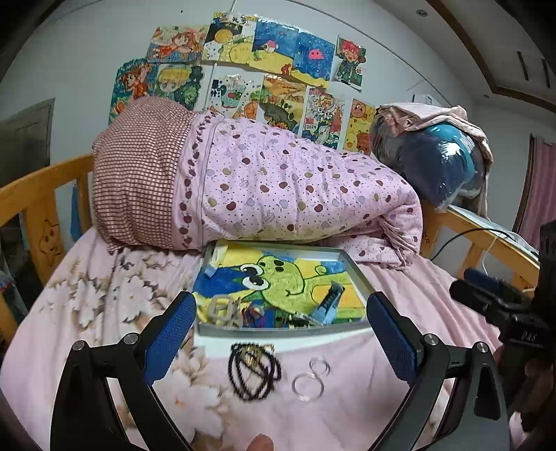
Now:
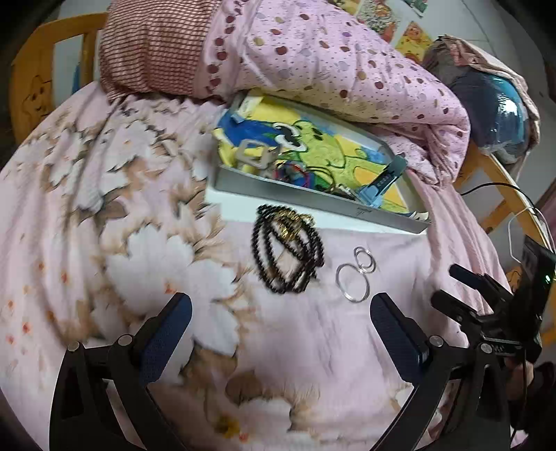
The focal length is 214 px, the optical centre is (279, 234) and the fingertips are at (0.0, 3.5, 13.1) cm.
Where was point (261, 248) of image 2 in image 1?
[234, 374]
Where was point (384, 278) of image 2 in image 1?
[339, 376]
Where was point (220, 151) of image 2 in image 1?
[197, 312]
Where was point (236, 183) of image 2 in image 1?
[212, 331]
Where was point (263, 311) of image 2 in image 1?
[237, 412]
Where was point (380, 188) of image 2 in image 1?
[327, 308]
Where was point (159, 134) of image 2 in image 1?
[154, 289]
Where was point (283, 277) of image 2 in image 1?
[250, 392]
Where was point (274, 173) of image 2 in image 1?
[240, 317]
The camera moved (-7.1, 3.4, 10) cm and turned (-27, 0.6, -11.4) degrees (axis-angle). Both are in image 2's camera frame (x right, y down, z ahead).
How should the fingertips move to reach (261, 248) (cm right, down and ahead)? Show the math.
Match in image 1: (234, 374)
Lens distortion: too large to triangulate
Estimated depth ≈ 19.8 cm
Right of the camera = (x - centre x) × depth / focal length = (261 - 279) × 19.8 / 214 = -1.7 cm
Down from the camera = (y - centre y) × depth / focal length = (248 - 234) × 19.8 / 214 = 1.3 cm
From the fingertips = (right, down, depth) - fingertips = (-1.7, 1.3, 19.8) - (0.0, 3.5, 13.1) = (-1.7, -2.2, 6.7) cm
Between the fingers? no
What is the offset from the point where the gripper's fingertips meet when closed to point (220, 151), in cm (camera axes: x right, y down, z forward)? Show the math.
Match in image 1: (197, 312)
Lens distortion: too large to triangulate
Estimated depth ≈ 20.1 cm
Right of the camera ≈ -6.0 cm
Down from the camera ≈ -8.4 cm
From the fingertips = (right, down, depth) - fingertips = (-6.0, -8.4, 20.1) - (0.0, 3.5, 13.1) = (-6.0, -11.9, 7.0) cm
Between the fingers? no
